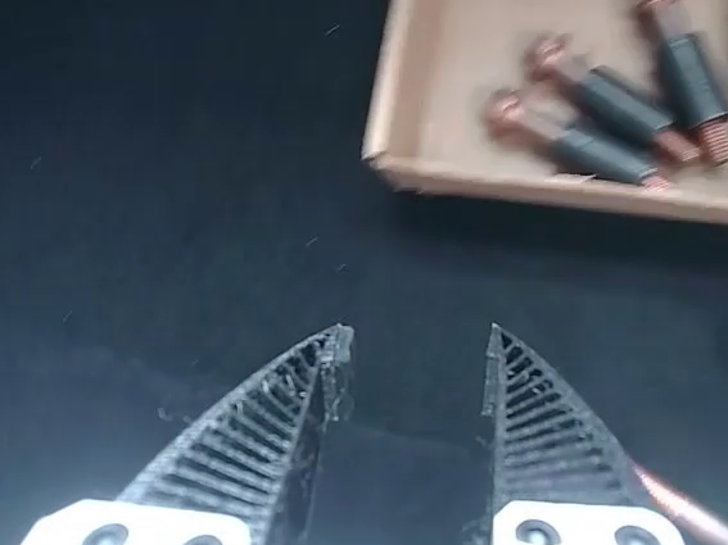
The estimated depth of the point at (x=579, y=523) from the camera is 0.08 m.
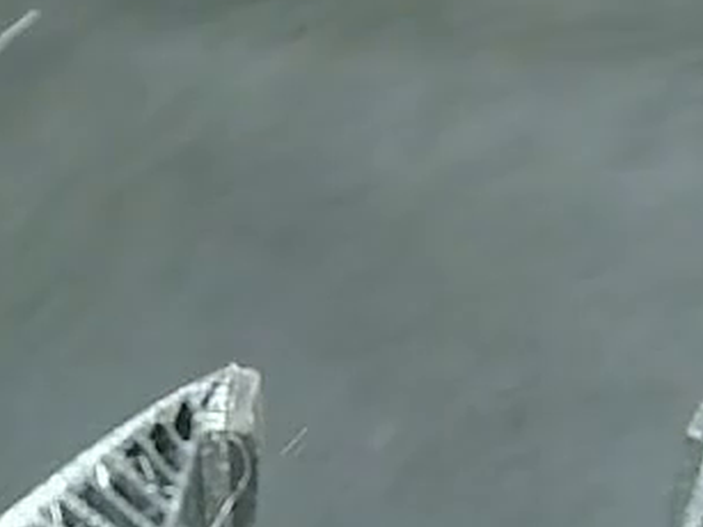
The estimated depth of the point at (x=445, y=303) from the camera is 0.26 m.
